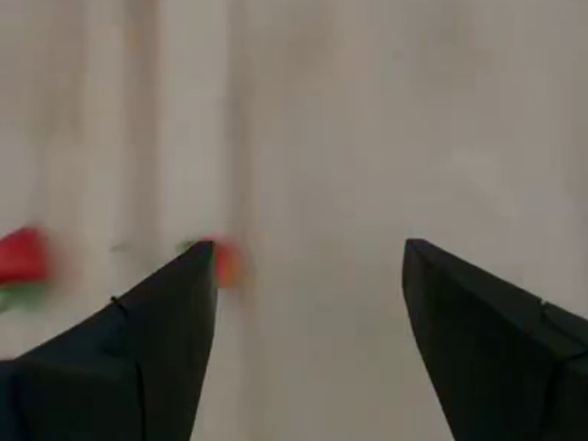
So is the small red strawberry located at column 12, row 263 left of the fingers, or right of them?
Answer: left
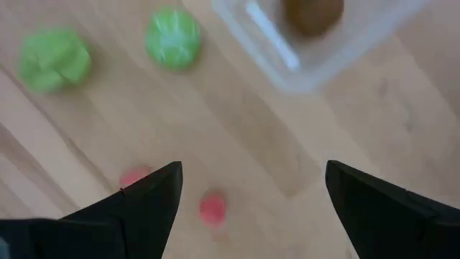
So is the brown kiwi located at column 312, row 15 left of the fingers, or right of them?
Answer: right
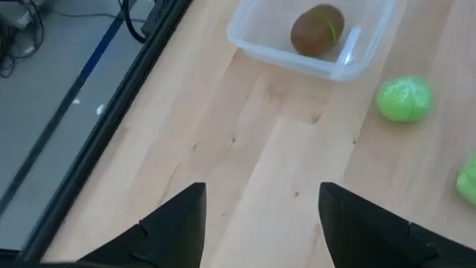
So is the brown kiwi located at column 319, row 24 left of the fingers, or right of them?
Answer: right
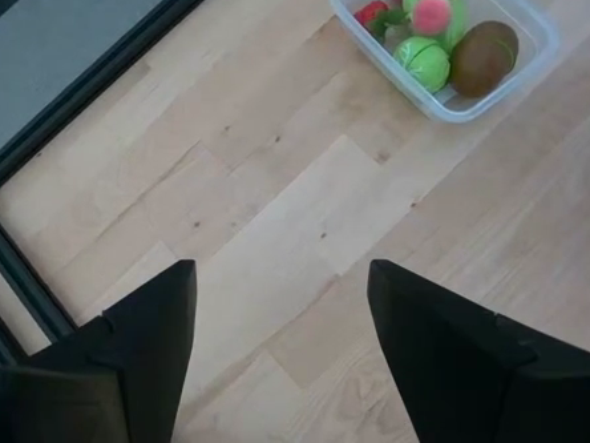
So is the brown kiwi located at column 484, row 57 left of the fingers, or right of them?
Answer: right
